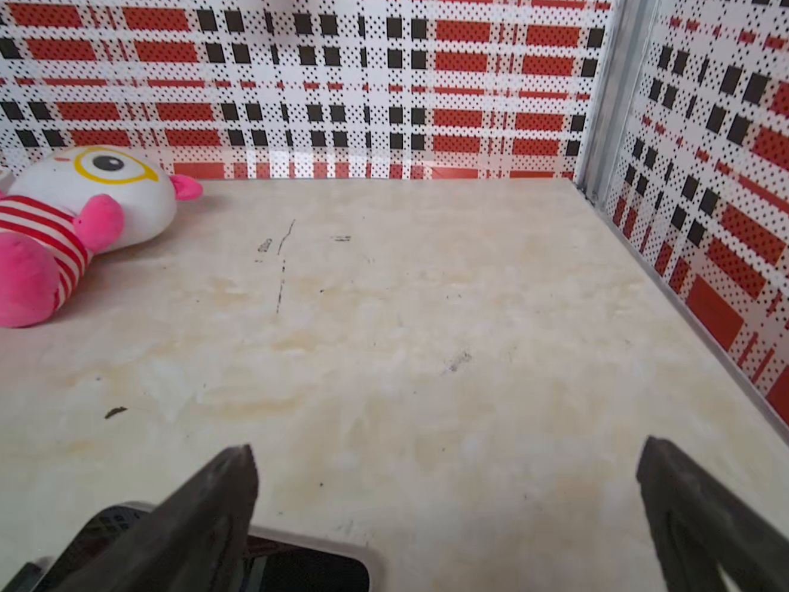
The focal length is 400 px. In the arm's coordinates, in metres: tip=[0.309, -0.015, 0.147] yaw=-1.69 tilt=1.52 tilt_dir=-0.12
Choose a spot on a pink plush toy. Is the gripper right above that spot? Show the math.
Pink plush toy: pixel (89, 201)
Spot straight below the gripper: below the image
Gap right in the image ≈ -0.289 m
Gap up in the image ≈ 0.240 m
Image right, in the arm's axes = (cos(yaw), sin(yaw)) = (cos(-1.69), sin(-1.69)) = (-0.119, -0.993)
Image up, in the arm's axes = (-sin(yaw), cos(yaw)) = (0.993, -0.119)
Move = gap right · image right + gap up · image up = -0.289 · (-0.119, -0.993) + 0.240 · (0.993, -0.119) = (0.273, 0.258) m
Target = tip + move = (0.309, -0.015) + (0.273, 0.258) = (0.582, 0.243) m
Length of the move = √(0.273² + 0.258²) = 0.376 m
Lined up (within 0.02 m)? 0.376 ≥ 0.02, so no
